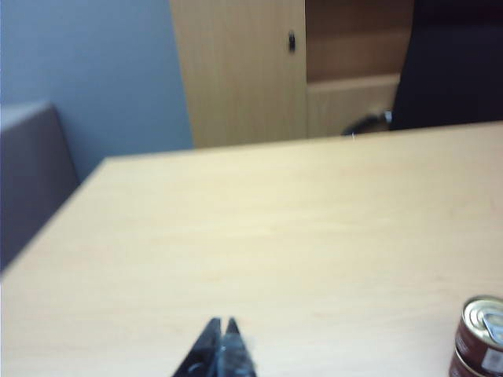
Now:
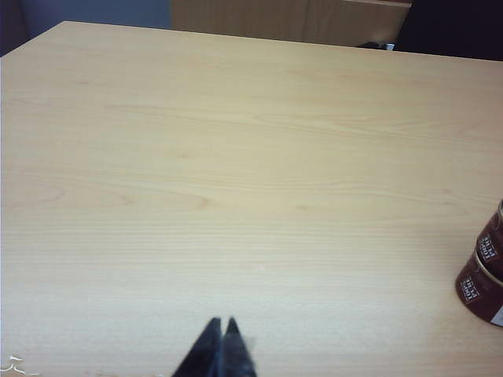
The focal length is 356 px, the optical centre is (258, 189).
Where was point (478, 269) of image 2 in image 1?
[459, 361]
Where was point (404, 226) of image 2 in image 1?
[403, 320]
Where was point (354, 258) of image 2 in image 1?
[362, 359]
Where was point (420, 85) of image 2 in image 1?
[411, 167]
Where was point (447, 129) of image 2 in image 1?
[438, 211]
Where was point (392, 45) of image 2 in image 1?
[390, 114]
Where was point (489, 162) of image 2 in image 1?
[477, 241]
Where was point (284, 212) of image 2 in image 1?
[301, 321]
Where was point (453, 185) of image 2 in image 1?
[445, 271]
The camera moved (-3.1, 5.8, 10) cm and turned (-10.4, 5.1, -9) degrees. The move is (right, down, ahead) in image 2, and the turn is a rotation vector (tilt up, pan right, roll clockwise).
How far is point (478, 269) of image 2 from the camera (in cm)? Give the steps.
In image 1: (459, 361)
Lens distortion: small
Corrected for the turn = (459, 361) rotated by (10.4, -5.1, 9) degrees = (386, 305)
Parallax in x = 386 − 478 = -92 px
Pixels from centre = 386 − 258 = 128 px
Depth = (focal length × move right − pixels from centre × move ahead) ÷ parallax = (356 × (-3.1) − 128 × 10) ÷ (-92) = (-1103.6 − 1280) ÷ (-92) = -2383.6 ÷ (-92) = 25.9 cm
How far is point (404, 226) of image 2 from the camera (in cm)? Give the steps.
In image 1: (403, 320)
Lens distortion: small
Corrected for the turn = (403, 320) rotated by (10.4, -5.1, 9) degrees = (346, 265)
Parallax in x = 346 − 404 = -58 px
Pixels from centre = 346 − 258 = 88 px
Depth = (focal length × move right − pixels from centre × move ahead) ÷ parallax = (356 × (-3.1) − 88 × 10) ÷ (-58) = (-1103.6 − 880) ÷ (-58) = -1983.6 ÷ (-58) = 34.2 cm
